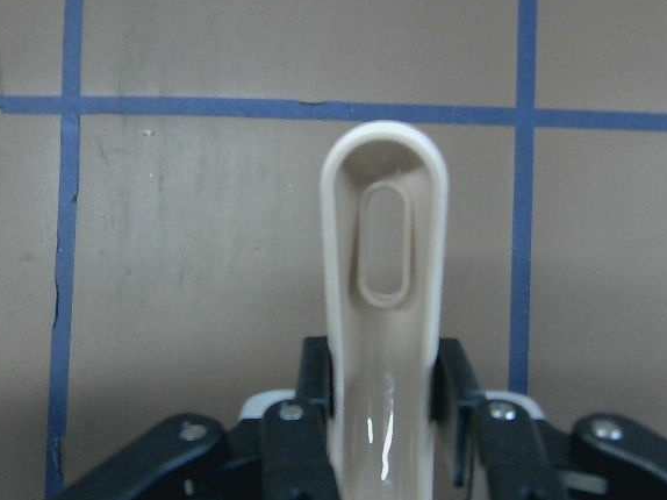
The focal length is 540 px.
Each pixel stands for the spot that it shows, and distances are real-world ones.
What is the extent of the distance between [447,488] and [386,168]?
18.3 centimetres

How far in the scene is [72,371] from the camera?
0.911 feet

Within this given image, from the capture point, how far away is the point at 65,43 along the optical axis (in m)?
0.29

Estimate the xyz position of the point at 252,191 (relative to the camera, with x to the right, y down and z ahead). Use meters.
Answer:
(-0.042, -0.031, 0.280)

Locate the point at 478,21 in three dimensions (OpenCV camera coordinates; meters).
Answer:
(0.076, -0.121, 0.282)

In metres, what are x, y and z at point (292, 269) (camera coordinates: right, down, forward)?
(-0.021, 0.010, 0.277)

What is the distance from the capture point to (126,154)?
284 millimetres

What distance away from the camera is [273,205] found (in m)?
0.28

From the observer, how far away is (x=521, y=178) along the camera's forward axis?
0.905ft

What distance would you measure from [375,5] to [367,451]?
226mm

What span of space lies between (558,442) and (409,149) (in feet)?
0.28

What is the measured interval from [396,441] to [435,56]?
201 mm

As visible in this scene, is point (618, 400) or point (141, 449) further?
point (618, 400)

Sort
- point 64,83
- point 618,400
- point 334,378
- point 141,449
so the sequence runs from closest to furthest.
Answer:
point 141,449
point 334,378
point 618,400
point 64,83

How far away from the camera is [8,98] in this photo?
288 mm

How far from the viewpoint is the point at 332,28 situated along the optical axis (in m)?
0.28

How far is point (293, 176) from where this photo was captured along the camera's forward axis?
0.28 metres

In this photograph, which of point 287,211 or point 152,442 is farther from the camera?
point 287,211

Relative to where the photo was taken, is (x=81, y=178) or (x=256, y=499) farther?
(x=81, y=178)

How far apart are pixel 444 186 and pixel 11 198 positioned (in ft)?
0.78

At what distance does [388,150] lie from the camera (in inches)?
5.92

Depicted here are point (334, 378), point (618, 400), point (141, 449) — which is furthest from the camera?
point (618, 400)
